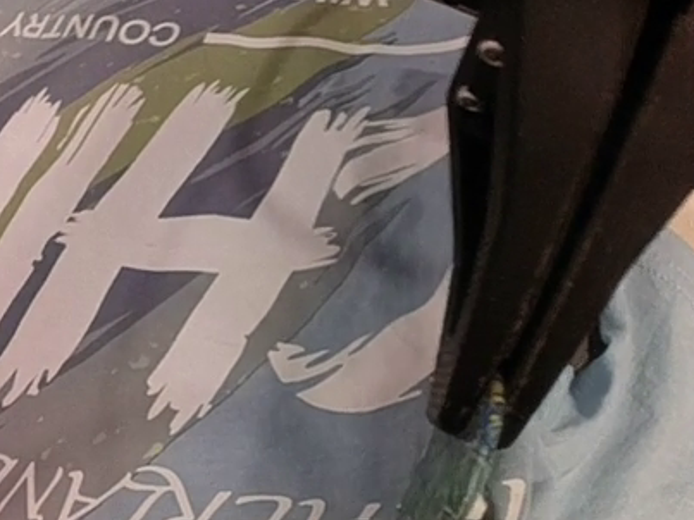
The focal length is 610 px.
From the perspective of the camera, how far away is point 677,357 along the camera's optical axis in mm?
169

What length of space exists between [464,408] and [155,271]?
0.345ft

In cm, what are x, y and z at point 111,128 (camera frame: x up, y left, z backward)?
(4.1, 7.6, -18.2)

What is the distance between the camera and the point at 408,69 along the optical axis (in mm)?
201

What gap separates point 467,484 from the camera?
81 millimetres

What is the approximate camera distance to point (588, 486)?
0.490 ft

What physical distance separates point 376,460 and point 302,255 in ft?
0.20

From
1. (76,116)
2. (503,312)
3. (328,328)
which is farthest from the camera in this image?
(76,116)

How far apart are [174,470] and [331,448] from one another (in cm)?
4.0

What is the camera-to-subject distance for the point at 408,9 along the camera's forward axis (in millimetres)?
214

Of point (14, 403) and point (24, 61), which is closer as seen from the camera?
point (14, 403)

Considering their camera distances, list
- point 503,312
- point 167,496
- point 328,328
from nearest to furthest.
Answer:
point 503,312 → point 167,496 → point 328,328

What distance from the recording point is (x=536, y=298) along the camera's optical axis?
0.09 meters

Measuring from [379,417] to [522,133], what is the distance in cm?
9.5

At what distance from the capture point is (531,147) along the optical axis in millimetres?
79

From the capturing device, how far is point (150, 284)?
6.41 inches

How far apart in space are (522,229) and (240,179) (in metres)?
0.11

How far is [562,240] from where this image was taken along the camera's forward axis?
8.2 cm

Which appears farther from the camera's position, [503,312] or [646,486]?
[646,486]

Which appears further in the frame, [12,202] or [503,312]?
[12,202]

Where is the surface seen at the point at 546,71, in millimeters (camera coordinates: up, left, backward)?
(26, -27, -77)

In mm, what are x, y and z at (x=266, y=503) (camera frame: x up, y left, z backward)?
(-60, 21, -142)

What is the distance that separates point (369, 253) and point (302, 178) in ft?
0.10
